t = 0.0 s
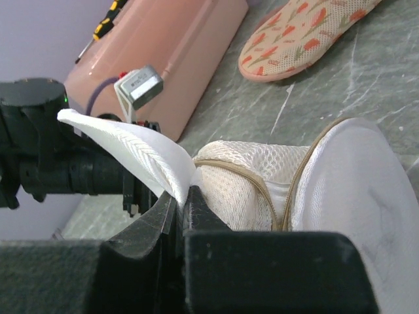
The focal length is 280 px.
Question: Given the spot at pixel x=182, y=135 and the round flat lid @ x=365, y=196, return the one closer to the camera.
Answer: round flat lid @ x=365, y=196

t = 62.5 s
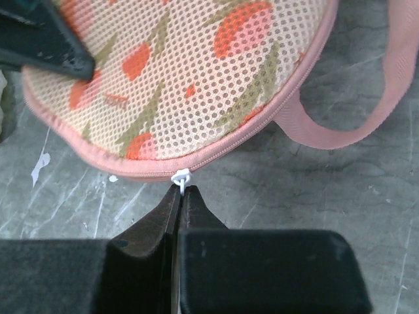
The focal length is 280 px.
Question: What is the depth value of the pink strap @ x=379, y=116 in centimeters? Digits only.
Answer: 17.0

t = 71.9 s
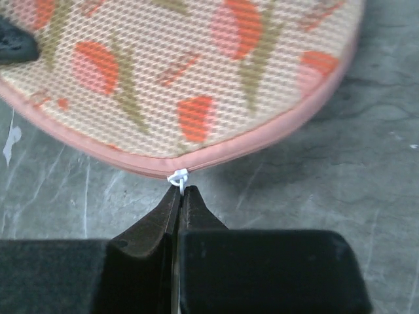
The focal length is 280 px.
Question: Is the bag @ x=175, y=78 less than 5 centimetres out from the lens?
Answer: no

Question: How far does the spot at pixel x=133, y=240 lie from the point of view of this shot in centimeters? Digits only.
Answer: 7.5

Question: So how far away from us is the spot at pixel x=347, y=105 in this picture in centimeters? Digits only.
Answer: 15.3

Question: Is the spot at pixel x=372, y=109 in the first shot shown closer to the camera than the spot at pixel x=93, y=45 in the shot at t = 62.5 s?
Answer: no

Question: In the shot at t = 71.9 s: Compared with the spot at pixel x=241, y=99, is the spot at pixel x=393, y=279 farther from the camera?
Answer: yes

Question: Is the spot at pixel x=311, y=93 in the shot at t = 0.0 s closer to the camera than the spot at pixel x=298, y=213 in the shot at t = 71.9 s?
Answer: no

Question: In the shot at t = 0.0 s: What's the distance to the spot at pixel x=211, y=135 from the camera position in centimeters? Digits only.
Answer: 51.6

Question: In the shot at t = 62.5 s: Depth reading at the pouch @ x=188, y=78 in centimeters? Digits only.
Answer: 13.1

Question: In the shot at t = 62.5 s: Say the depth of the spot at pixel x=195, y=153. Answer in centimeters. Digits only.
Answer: 12.5

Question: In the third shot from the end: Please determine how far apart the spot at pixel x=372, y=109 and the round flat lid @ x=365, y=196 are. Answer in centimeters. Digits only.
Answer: 21.1

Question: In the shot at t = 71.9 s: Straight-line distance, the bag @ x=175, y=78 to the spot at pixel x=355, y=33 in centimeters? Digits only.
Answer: 7.9

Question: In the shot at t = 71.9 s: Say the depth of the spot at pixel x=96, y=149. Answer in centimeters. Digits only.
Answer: 13.0

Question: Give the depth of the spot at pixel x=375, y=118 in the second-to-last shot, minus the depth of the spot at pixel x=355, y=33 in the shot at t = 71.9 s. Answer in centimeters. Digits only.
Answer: 4.8

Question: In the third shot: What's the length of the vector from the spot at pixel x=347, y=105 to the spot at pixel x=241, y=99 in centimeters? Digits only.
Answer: 6.6

